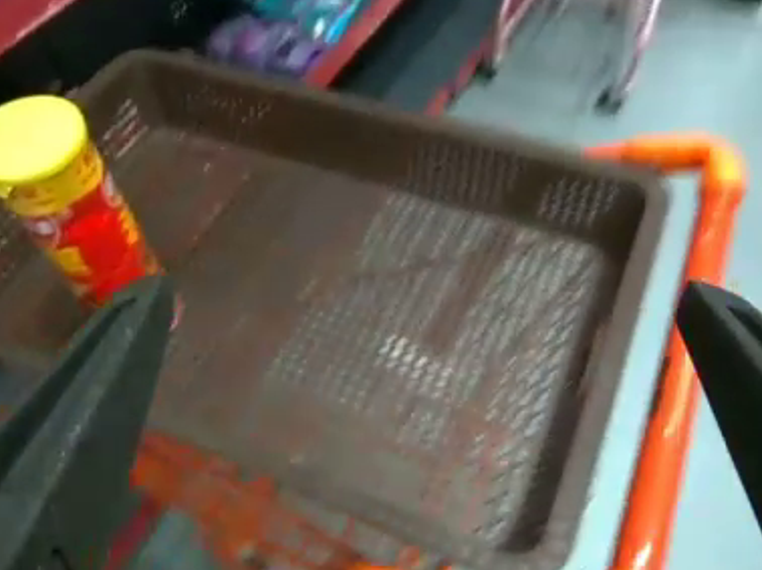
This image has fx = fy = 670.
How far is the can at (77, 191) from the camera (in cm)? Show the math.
True size ~ 6.0 cm
Edges: (21, 220), (109, 175)
Apparent size = sqrt((109 - 21)**2 + (220 - 175)**2) = 99 px
Depth = focal length * true size / apparent size = 670 * 6.0 / 99 = 40.6 cm
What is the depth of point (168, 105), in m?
0.666
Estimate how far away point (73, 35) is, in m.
0.990
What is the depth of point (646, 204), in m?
0.511
